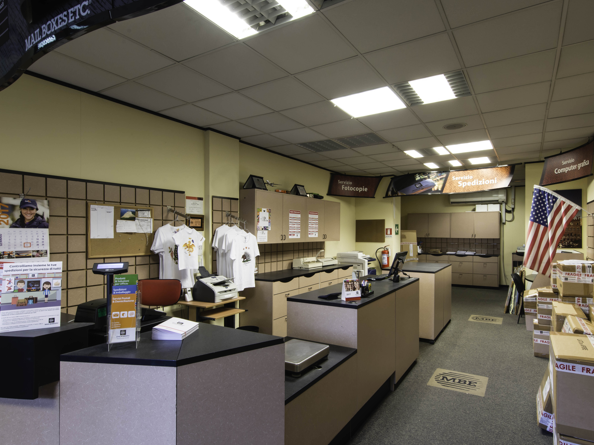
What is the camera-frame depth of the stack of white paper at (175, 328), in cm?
152.9
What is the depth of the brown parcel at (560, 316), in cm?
293.2
